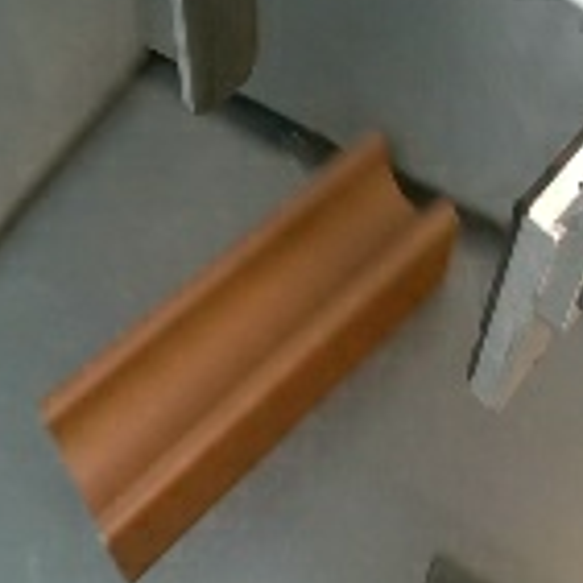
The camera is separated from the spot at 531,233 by 111 millimetres.
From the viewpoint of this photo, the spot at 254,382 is 210 millimetres away.
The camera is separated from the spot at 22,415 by 240 millimetres.
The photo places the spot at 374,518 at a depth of 216 millimetres.
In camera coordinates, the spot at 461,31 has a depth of 264 millimetres.
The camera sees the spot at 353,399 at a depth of 238 millimetres.
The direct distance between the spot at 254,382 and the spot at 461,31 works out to 140 millimetres.
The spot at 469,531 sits 212 millimetres from the camera.
